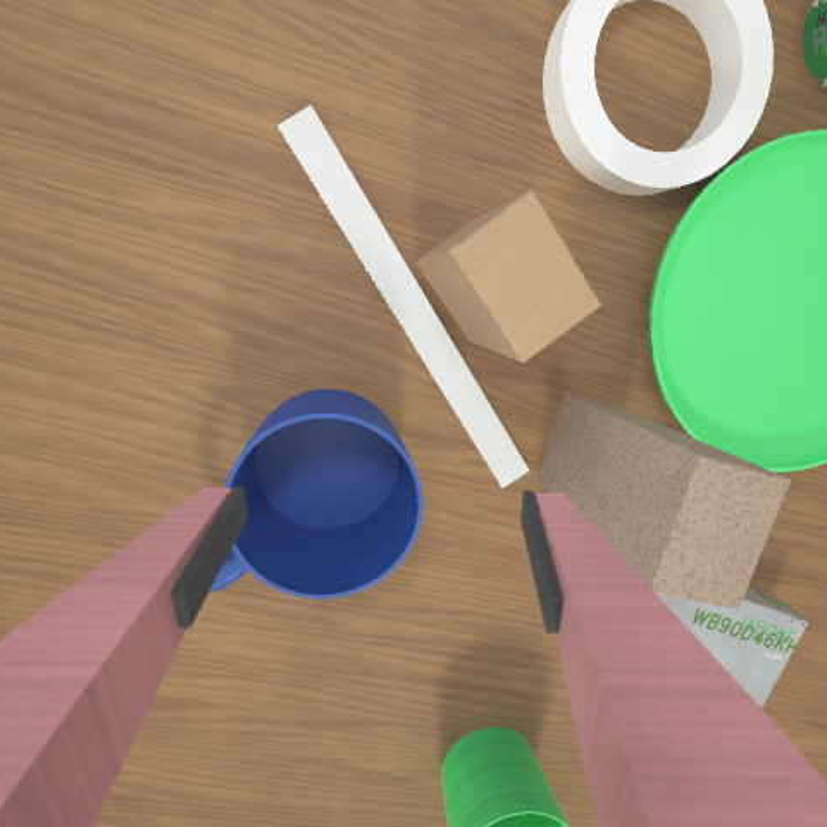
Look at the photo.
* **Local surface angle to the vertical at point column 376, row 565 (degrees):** 1
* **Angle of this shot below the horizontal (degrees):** 76
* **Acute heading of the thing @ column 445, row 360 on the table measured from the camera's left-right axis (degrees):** 58
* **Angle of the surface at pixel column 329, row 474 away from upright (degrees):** 90
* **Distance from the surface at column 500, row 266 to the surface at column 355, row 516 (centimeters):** 16.8
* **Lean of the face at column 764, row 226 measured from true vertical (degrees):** 90
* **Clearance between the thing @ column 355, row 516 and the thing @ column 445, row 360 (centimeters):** 3.2
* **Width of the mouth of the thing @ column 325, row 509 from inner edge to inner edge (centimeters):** 7.9
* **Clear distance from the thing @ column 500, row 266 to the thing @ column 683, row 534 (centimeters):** 5.7
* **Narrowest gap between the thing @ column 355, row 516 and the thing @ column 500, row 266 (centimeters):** 5.8
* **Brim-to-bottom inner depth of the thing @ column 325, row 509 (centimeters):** 6.7
